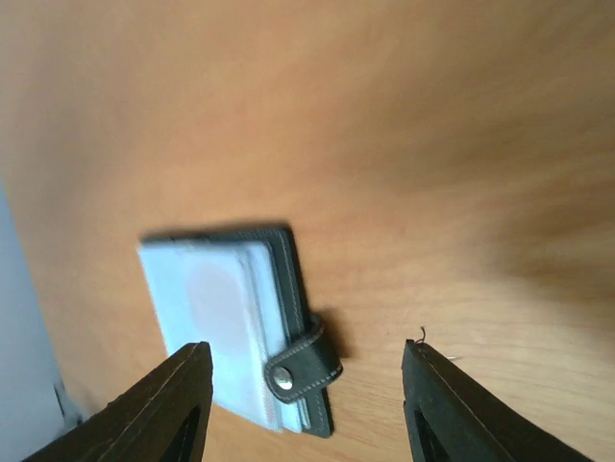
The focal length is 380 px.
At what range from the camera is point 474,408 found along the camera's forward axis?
60mm

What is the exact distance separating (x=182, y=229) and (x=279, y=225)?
91mm

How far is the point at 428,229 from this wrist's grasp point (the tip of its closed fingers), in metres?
0.059

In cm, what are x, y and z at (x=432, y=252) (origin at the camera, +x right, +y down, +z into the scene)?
(4.2, 0.8, 12.4)

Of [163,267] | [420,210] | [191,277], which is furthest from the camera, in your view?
[163,267]

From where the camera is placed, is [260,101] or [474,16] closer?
[474,16]

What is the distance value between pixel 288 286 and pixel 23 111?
0.451m

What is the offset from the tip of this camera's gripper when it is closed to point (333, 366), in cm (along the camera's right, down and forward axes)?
(1.1, 2.3, 6.1)

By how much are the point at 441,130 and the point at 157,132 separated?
0.180 metres

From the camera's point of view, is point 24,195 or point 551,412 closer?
point 551,412

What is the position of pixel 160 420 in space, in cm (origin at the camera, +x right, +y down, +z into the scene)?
(-2.5, 3.3, 6.5)

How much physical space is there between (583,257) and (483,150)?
0.037m

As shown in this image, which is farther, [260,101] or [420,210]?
[260,101]

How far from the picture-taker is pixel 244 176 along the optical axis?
182 millimetres

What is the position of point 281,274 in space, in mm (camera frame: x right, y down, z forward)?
(-11, 21, 172)

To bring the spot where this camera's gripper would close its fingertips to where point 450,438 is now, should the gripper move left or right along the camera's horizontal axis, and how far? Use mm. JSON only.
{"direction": "right", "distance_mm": 25}

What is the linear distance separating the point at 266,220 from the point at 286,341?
0.056 meters

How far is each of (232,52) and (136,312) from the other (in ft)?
0.803

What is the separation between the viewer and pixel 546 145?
96 millimetres

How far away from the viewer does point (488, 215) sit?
109mm

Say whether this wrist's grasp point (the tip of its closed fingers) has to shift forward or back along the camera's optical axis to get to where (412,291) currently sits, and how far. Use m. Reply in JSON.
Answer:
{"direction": "forward", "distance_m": 0.037}

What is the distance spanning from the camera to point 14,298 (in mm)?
691

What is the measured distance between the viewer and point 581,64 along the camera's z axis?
0.286 ft

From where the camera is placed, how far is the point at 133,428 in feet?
0.183

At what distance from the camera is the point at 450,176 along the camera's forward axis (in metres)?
0.114

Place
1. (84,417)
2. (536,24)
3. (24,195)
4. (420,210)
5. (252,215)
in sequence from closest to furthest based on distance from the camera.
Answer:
(536,24) < (420,210) < (252,215) < (24,195) < (84,417)

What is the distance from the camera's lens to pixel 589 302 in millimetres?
97
